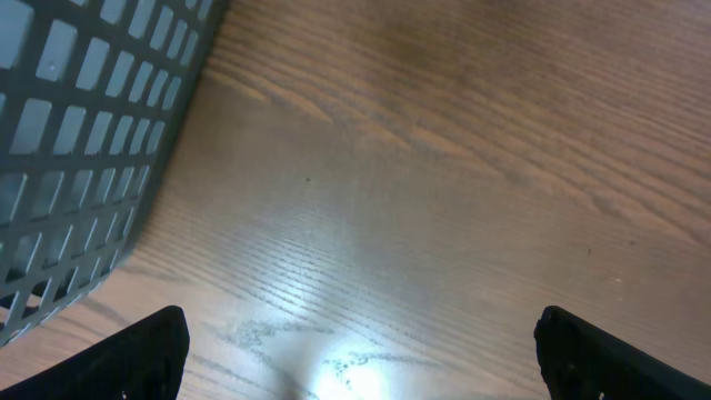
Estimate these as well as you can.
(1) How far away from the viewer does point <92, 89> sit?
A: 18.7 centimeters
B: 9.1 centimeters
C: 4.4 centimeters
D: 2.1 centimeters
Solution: A
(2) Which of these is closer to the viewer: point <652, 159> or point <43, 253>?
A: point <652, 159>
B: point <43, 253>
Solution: B
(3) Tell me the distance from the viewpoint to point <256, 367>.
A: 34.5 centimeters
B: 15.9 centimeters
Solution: A
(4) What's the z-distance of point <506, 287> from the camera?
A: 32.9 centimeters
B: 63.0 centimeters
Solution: A
